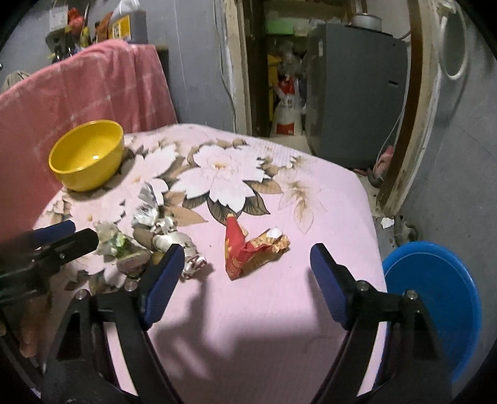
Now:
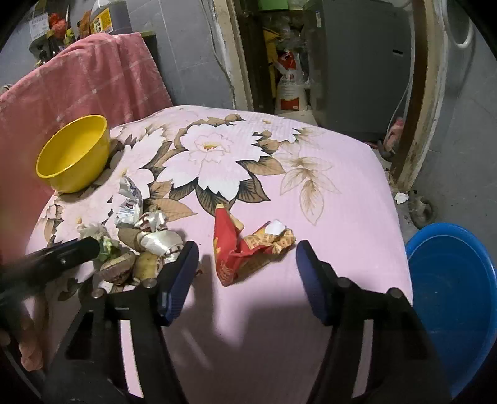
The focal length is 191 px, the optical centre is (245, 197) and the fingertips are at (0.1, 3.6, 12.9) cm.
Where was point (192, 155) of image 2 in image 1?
[204, 171]
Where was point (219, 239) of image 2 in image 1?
[230, 240]
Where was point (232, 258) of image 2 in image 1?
[242, 253]
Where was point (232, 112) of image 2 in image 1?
[238, 137]
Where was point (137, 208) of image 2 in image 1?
[154, 212]
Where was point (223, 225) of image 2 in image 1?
[234, 229]
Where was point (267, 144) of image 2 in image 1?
[269, 168]
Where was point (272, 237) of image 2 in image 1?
[272, 239]
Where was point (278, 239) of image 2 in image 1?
[277, 241]
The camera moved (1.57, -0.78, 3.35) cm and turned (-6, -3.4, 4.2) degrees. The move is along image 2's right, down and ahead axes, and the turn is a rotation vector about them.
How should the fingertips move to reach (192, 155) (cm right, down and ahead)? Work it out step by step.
Match in image 1: (204, 171)
Lens distortion: small
Without the rotation = (204, 171) rotated by (6, 3.4, -4.2) degrees = (213, 153)
Shift in x = 213 - 192 = 21 px
Pixels from centre = 213 - 245 = -32 px
Depth = (focal length * move right - pixels from centre * move ahead) / shift = (191 * 1.57 - (-32) * 3.35) / 21 = (299.87 - (-107.2)) / 21 = 407.07 / 21 = 19.4 cm
Right of the camera: about -5.5 cm
Down from the camera: about -4.5 cm
Offset = (right, down, depth) - fingertips = (-5.5, -4.5, 19.4) - (0.1, 3.6, 12.9) = (-5.6, -8.1, 6.5) cm
Would closing now pinch that exact spot? no
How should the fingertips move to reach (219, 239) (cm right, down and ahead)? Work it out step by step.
Match in image 1: (230, 240)
Lens distortion: small
Without the rotation = (230, 240) rotated by (6, 3.4, -4.2) degrees = (244, 220)
Shift in x = 244 - 219 = 25 px
Pixels from centre = 244 - 245 = -1 px
Depth = (focal length * move right - pixels from centre * move ahead) / shift = (191 * 1.57 - (-1) * 3.35) / 25 = (299.87 - (-3.35)) / 25 = 303.22 / 25 = 12.1 cm
Right of the camera = (x - centre x) * depth / focal length = (219 - 245) * 12.1 / 191 = -1.6 cm
Down from the camera = (y - centre y) * depth / focal length = (239 - 197) * 12.1 / 191 = 2.7 cm
Offset = (right, down, depth) - fingertips = (-1.6, 2.7, 12.1) - (0.1, 3.6, 12.9) = (-1.7, -0.9, -0.8) cm
Would closing now pinch that exact spot? maybe
